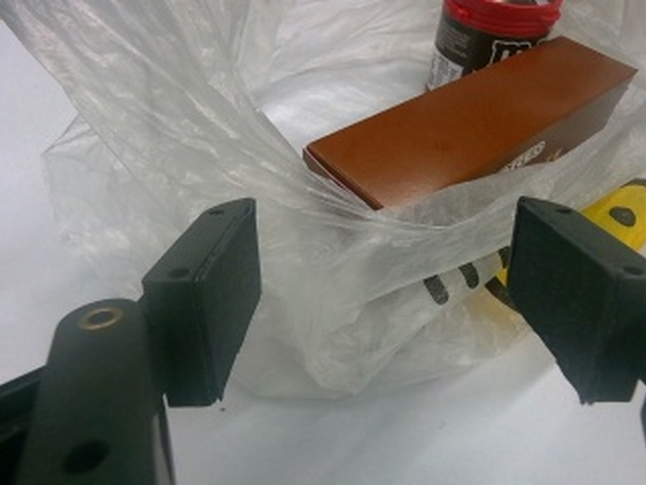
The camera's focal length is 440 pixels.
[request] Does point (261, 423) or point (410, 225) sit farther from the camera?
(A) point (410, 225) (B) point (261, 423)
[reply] (B)
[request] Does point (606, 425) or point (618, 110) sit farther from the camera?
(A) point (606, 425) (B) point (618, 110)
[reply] (B)
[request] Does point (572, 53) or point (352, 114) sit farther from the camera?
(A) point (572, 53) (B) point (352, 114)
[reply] (B)
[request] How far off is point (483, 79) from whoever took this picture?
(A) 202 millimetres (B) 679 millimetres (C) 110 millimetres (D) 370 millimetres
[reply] (A)
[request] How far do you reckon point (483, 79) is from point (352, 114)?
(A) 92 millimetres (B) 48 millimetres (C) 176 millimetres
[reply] (A)
